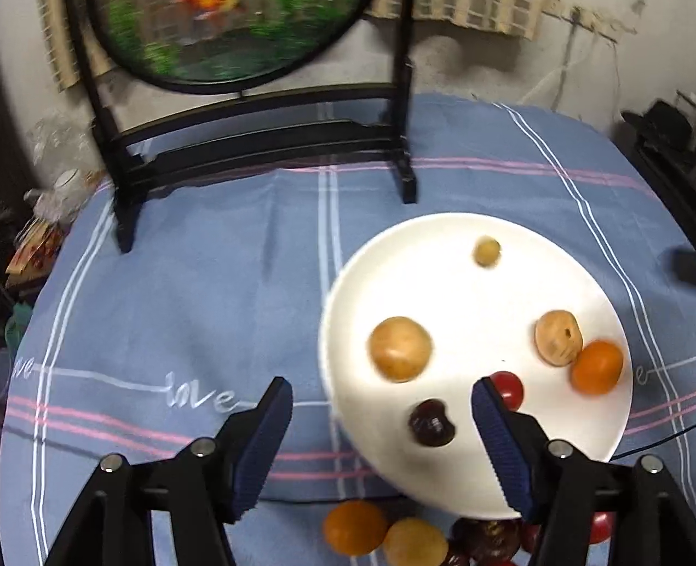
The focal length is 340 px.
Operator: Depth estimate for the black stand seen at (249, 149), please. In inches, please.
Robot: about 14.0 inches
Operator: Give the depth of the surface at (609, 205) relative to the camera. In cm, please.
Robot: about 33.6 centimeters
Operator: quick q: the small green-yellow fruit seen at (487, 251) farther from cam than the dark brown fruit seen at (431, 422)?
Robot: yes
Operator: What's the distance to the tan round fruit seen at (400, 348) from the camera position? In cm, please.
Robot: about 21.5 centimeters
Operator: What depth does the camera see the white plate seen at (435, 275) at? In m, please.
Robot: about 0.282 meters
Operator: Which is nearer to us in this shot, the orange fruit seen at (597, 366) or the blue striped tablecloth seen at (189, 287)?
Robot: the orange fruit
